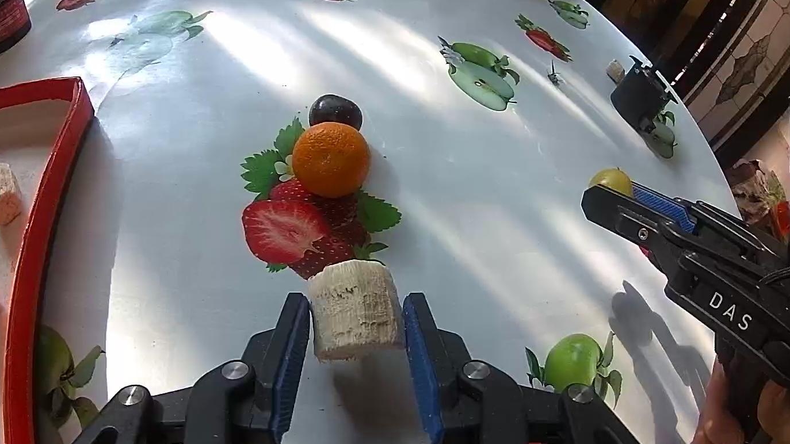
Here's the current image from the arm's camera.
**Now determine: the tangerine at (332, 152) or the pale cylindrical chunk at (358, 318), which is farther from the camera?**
the tangerine

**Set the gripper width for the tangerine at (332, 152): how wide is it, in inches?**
roughly 1.4 inches

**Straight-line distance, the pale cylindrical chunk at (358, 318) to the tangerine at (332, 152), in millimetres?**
roughly 76 millimetres

